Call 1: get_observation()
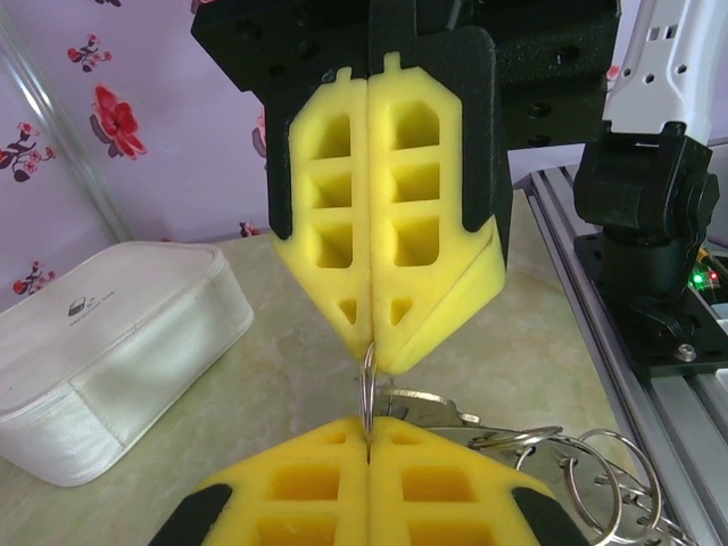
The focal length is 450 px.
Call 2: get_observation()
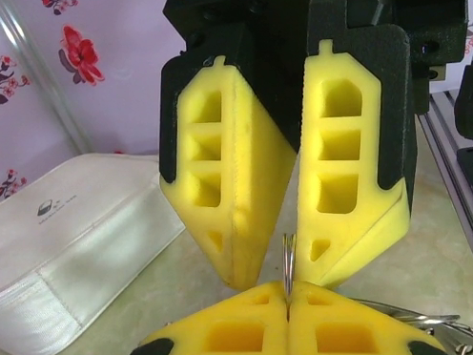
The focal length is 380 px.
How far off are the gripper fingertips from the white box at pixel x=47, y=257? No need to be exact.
approximately 37 centimeters
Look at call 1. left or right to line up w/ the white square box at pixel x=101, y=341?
left
